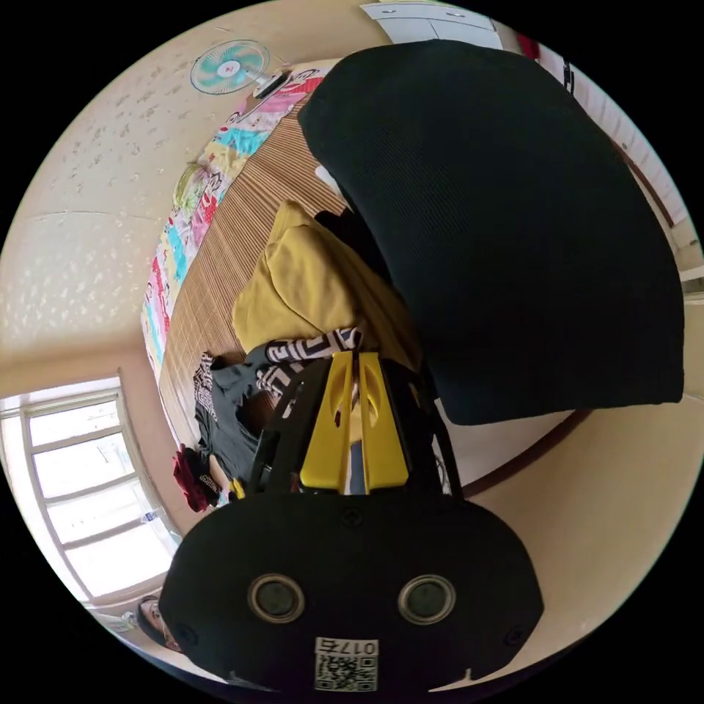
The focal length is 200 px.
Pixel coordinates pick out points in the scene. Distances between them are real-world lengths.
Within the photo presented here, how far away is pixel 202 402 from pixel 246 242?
0.712m

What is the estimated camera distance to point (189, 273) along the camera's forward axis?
2.556ft

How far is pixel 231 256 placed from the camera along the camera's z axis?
23.15 inches

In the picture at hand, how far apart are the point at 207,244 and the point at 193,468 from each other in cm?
122.4

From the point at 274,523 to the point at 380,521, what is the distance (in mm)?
28

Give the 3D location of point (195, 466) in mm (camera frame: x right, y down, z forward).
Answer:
(-951, 658, 929)

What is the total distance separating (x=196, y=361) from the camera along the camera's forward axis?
776mm

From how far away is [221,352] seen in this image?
0.659 metres

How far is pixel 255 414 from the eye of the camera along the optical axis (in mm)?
608

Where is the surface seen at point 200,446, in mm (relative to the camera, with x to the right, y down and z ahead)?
(-848, 491, 905)

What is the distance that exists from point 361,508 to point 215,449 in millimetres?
1067

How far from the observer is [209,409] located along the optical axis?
0.747m

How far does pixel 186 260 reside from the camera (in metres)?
0.810

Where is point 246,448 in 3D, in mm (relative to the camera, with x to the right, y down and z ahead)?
(-383, 326, 645)

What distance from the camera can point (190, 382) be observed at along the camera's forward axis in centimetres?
84.8

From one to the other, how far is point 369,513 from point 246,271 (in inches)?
26.60

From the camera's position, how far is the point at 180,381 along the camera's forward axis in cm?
93.5
